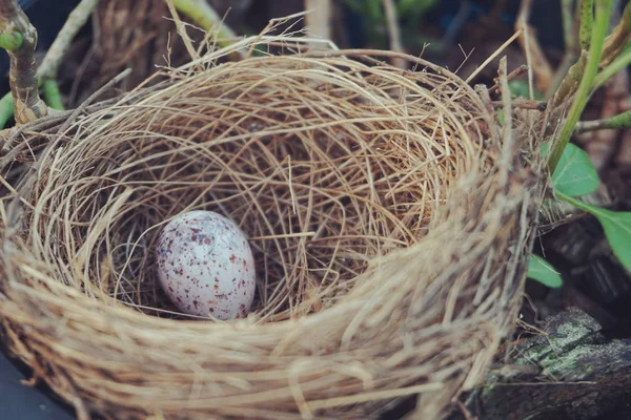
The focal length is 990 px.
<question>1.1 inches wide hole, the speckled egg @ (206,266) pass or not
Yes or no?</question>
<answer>Yes</answer>
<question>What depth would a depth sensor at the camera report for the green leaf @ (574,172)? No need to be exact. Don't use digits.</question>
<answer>Eight inches</answer>
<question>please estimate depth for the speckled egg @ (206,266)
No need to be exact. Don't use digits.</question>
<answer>Seven inches</answer>
